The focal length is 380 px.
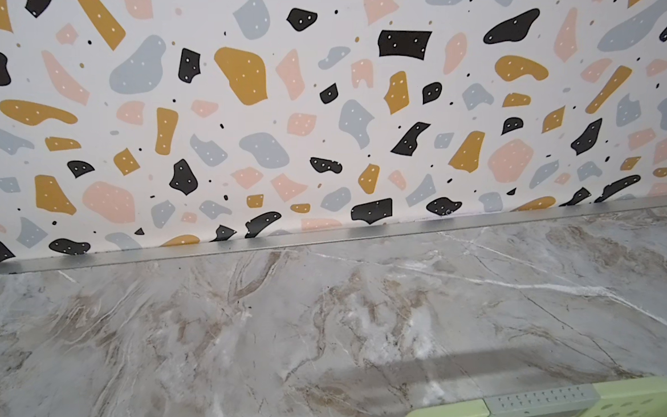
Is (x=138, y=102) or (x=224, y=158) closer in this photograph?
(x=138, y=102)

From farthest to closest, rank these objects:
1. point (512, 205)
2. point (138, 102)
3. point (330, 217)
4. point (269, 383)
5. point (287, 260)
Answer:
point (512, 205), point (330, 217), point (287, 260), point (138, 102), point (269, 383)

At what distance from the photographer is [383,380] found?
0.361 m

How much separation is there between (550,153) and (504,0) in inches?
8.29

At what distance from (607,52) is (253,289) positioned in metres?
0.439

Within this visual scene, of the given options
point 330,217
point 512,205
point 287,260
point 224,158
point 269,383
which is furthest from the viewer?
point 512,205

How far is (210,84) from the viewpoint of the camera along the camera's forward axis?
1.245 ft

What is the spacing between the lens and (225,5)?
13.66 inches

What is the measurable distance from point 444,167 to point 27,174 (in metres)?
0.488

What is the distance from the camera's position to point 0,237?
1.301 feet

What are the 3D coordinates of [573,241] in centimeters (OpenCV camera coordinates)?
(28.4, 4.3, 53.7)

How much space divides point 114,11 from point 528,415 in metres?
0.433

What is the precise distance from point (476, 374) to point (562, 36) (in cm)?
32.6

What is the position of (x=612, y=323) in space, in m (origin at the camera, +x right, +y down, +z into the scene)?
(0.279, 0.115, 0.448)

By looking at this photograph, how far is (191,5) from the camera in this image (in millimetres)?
338

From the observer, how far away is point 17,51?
1.010 feet

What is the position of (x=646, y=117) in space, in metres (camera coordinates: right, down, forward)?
(0.361, -0.093, 0.563)

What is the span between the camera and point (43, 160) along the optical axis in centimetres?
36.4

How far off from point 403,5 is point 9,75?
0.363 metres

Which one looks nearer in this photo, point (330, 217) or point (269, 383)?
point (269, 383)

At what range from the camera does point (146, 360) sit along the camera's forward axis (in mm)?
337

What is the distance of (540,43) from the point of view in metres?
0.462
